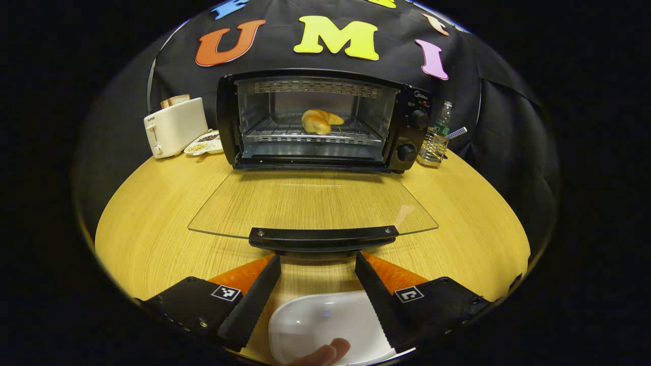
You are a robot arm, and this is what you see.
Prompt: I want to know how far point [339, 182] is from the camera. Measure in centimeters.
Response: 26.1 cm.

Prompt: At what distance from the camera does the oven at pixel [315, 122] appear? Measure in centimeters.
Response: It's 22.7 cm away.

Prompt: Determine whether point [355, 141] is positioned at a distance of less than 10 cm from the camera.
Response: nope

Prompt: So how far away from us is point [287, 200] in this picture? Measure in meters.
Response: Around 0.219 m.

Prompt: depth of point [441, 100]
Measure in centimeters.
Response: Approximately 48.1 cm.

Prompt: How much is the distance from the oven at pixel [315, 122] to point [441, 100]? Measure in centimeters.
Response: They're about 67.6 cm apart.

